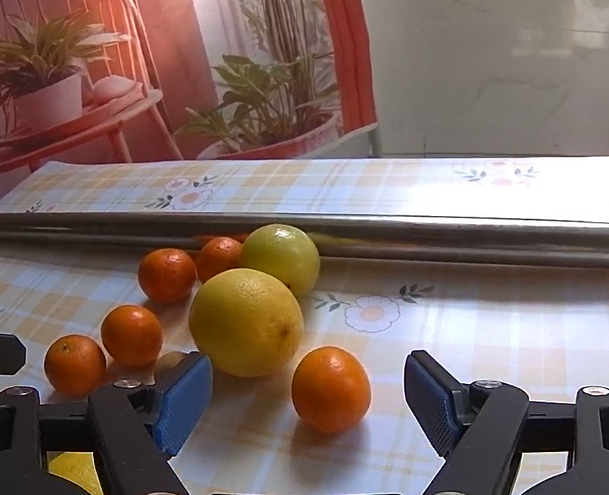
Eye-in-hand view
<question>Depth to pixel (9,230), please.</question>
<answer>42.8 cm.</answer>
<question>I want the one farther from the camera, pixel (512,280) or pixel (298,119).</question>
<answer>Pixel (298,119).</answer>
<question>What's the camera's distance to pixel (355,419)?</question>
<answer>20.5 cm.</answer>
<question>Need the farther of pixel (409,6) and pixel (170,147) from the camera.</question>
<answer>Pixel (409,6).</answer>
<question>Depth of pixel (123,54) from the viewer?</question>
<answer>86.1 cm.</answer>
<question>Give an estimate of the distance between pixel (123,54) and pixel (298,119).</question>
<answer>41.8 cm.</answer>
